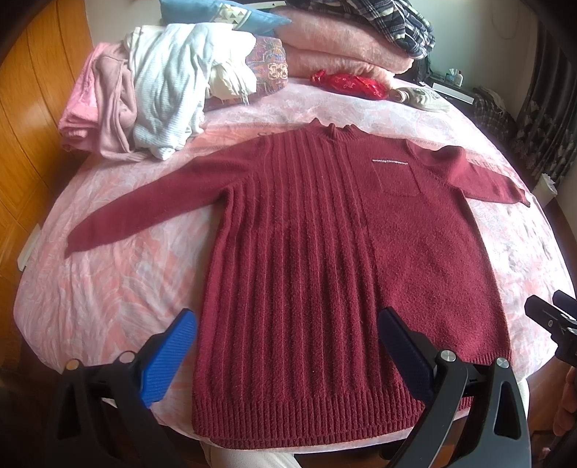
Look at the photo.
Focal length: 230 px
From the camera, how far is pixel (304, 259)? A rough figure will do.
Roughly 12 in
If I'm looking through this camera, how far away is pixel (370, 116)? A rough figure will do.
Roughly 23 in
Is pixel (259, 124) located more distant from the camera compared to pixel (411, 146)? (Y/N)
Y
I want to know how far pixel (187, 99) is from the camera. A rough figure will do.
Roughly 17 in
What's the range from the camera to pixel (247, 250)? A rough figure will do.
Roughly 12 in
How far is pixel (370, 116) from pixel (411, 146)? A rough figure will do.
Roughly 8 in
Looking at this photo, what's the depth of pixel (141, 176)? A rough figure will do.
Roughly 18 in
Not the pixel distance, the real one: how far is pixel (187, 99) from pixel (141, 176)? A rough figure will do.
Roughly 9 in
